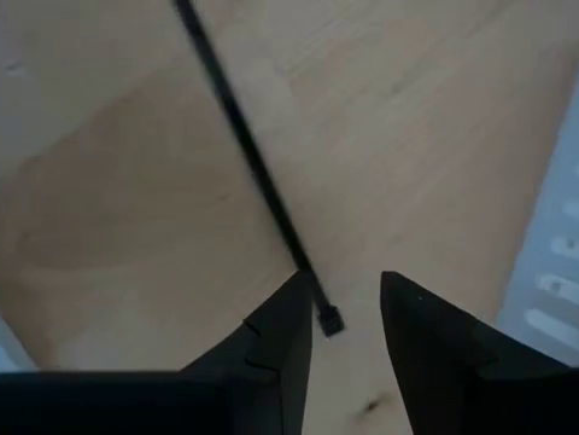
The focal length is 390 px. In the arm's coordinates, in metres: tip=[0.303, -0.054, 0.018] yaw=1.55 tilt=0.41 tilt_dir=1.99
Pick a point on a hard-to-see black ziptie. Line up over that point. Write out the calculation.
Hard-to-see black ziptie: pixel (331, 322)
Where the gripper would land: (319, 267)
Gap right in the picture: about 0.003 m
Gap up in the picture: about -0.019 m
Picture right, in the arm's axes = (cos(yaw), sin(yaw)) = (cos(1.55), sin(1.55)) = (0.021, 1.000)
Picture up, in the arm's axes = (-sin(yaw), cos(yaw)) = (-1.000, 0.021)
Move = gap right * picture right + gap up * picture up = 0.003 * (0.021, 1.000) + (-0.019) * (-1.000, 0.021) = (0.019, 0.003) m
Goal = tip + move = (0.303, -0.054) + (0.019, 0.003) = (0.322, -0.051) m
Length of the move = sqrt(0.019^2 + 0.003^2) = 0.019 m
Lined up to begin with (within 0.02 m)? 0.019 < 0.02, so yes
